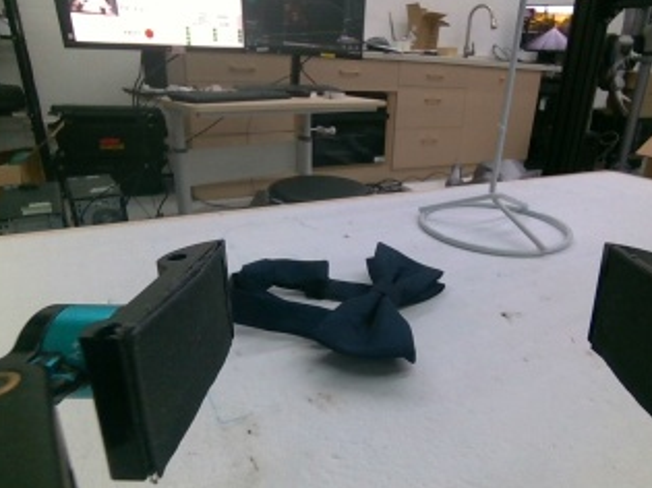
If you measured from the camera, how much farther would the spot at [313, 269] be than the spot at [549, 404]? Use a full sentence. The distance from the camera to the spot at [313, 269] minus the distance to the spot at [549, 404] comes out to 8.9 cm.
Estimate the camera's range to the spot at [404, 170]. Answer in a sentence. Relative to the camera, the spot at [404, 170] sits at a depth of 315.9 cm.
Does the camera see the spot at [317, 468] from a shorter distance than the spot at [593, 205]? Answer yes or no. Yes
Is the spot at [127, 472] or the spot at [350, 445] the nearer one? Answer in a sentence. Checking the spot at [127, 472] against the spot at [350, 445], the one with less depth is the spot at [127, 472].
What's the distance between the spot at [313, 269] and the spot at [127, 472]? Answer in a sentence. Going straight from the spot at [313, 269] to the spot at [127, 472] covers 21.2 cm.
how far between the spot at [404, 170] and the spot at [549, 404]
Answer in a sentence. The Euclidean distance from the spot at [404, 170] to the spot at [549, 404] measures 306.3 cm.
